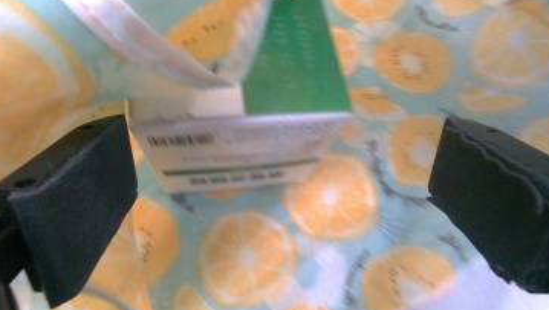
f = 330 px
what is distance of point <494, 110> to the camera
19.0 cm
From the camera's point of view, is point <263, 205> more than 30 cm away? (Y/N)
N
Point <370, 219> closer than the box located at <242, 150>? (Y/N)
N
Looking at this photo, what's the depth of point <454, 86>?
20.7 cm
